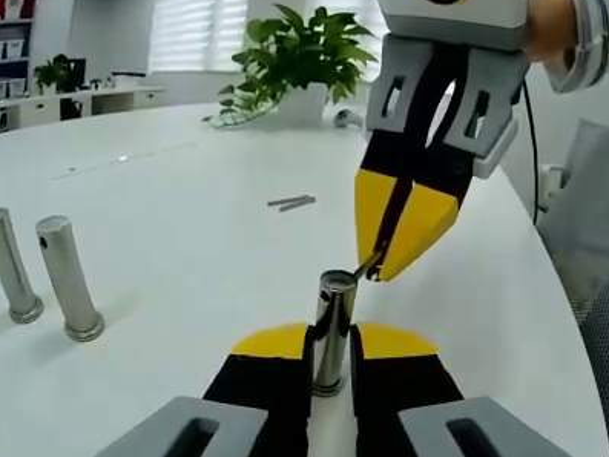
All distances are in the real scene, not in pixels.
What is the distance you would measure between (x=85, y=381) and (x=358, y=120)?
0.96 metres

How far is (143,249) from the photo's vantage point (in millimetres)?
233

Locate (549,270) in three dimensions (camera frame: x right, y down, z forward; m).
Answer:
(0.228, 0.049, 0.241)

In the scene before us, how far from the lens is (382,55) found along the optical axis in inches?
6.08

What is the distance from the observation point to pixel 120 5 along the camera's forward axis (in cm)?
356.0

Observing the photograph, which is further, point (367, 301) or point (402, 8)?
point (367, 301)

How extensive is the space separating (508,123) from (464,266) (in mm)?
160

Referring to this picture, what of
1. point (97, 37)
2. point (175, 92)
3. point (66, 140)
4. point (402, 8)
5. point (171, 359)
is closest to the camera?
point (402, 8)

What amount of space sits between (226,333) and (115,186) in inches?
10.81

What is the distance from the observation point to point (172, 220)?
284 mm

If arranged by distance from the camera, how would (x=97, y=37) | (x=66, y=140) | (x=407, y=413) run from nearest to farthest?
(x=407, y=413) < (x=66, y=140) < (x=97, y=37)

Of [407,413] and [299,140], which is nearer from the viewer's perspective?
[407,413]

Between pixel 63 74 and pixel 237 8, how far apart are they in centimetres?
192.3

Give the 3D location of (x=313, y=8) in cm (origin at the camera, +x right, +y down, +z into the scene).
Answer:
(5.3, -190.0, 235.7)

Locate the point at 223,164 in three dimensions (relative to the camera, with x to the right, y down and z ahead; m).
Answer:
(-0.120, -0.091, 0.461)

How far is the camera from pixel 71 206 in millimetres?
279

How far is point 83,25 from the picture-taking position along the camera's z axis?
3567 mm

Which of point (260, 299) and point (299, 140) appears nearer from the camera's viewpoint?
point (260, 299)

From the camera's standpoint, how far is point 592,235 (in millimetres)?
232

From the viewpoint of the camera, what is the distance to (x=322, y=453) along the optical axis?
109 millimetres

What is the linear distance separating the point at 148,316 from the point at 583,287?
0.35 metres

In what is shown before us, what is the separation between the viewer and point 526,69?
0.384ft

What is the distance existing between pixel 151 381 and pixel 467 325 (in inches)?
7.16
